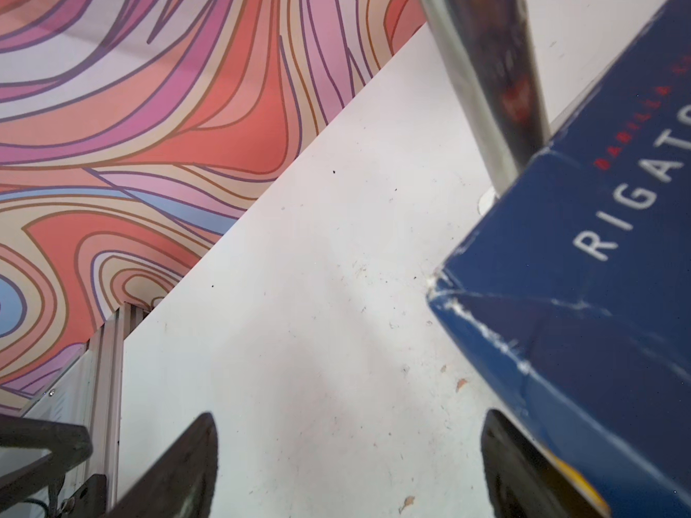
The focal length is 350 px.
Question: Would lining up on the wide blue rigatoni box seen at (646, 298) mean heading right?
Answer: yes

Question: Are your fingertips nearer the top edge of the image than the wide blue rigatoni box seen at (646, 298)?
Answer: no

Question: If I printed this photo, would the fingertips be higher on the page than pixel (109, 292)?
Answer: no

